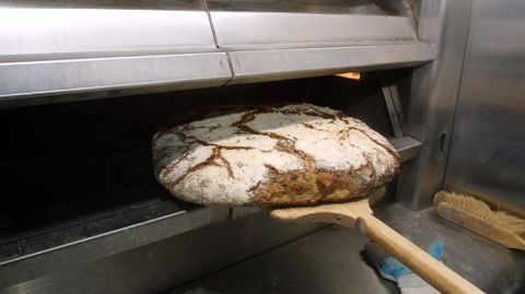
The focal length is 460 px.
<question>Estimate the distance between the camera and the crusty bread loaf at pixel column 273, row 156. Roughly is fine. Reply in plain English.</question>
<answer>Judging by eye, the crusty bread loaf at pixel column 273, row 156 is 73 cm from the camera.</answer>
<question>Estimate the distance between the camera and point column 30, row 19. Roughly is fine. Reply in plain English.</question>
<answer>Judging by eye, point column 30, row 19 is 61 cm from the camera.</answer>
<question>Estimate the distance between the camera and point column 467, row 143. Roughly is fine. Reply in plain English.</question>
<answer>Judging by eye, point column 467, row 143 is 108 cm from the camera.</answer>
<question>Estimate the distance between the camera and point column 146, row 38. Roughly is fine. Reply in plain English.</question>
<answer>Judging by eye, point column 146, row 38 is 67 cm from the camera.</answer>
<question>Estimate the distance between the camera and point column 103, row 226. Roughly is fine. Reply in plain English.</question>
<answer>Judging by eye, point column 103, row 226 is 68 cm from the camera.</answer>
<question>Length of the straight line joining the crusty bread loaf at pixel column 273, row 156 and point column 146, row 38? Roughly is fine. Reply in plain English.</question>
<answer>Straight-line distance, the crusty bread loaf at pixel column 273, row 156 to point column 146, row 38: 26 cm.</answer>
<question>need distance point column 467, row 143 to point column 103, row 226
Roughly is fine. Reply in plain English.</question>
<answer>In the real scene, point column 467, row 143 and point column 103, row 226 are separated by 83 cm, point to point.</answer>
